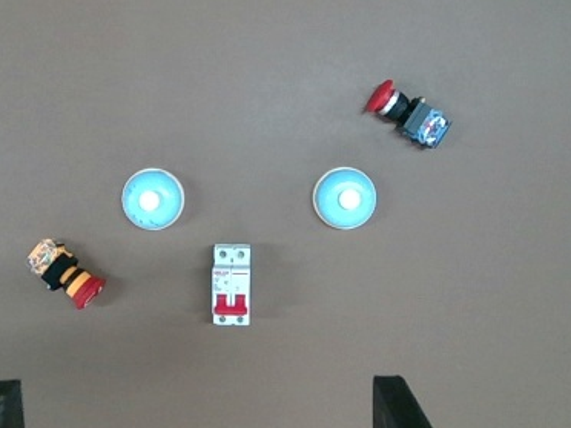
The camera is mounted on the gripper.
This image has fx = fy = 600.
**Pixel 284,422: more than 83 centimeters from the lens or not? Return a boolean.**
False

**Are the camera and pixel 163,106 separated by more than 80 centimeters? Return a boolean.**
False

**I want to know how far pixel 183,361 is from the camera.**
Approximately 63.3 centimeters

**how far between pixel 163,106 and pixel 89,267**
Approximately 18.7 centimeters

**How far are pixel 183,361 and pixel 284,422 from each other?**
Approximately 12.5 centimeters

**what is distance of pixel 99,306 to the camera**
Approximately 62.3 centimeters

